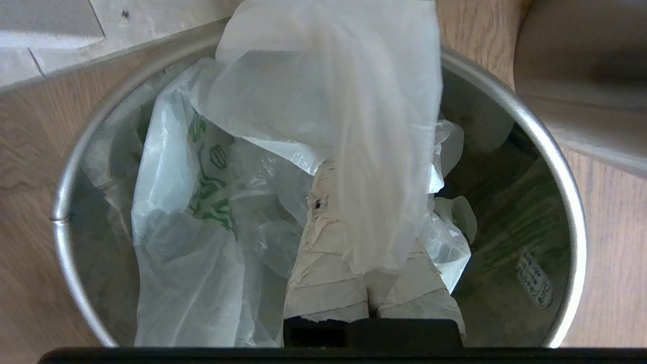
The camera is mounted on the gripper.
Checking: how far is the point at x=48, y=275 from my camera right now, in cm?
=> About 53.4 centimetres from the camera.
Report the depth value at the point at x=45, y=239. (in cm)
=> About 50.7 centimetres from the camera.
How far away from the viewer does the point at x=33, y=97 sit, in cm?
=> Maybe 42.3 centimetres.
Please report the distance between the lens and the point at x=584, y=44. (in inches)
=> I'd estimate 10.4 inches.
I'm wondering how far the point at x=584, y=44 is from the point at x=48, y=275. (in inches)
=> Around 30.3 inches, point to point.
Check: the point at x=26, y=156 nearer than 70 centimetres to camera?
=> yes
